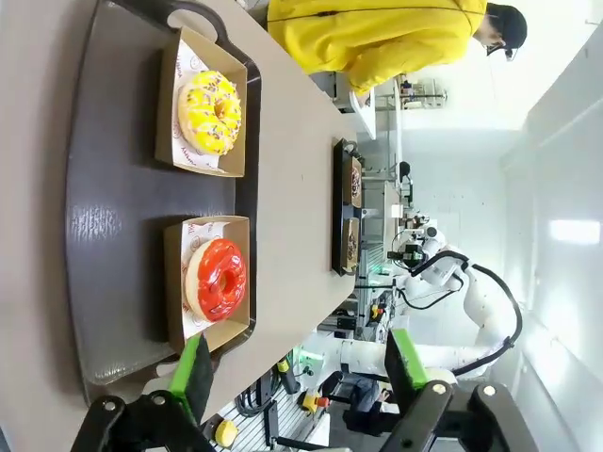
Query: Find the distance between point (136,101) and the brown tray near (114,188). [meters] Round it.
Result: Estimated: 0.09 m.
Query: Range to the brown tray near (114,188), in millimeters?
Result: The depth is 267 mm.
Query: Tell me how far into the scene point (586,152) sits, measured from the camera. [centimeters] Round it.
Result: Looks like 229 cm.
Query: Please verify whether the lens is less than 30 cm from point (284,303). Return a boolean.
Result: False
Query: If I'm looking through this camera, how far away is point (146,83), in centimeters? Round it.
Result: 29 cm from the camera.
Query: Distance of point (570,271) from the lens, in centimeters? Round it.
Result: That's 256 cm.
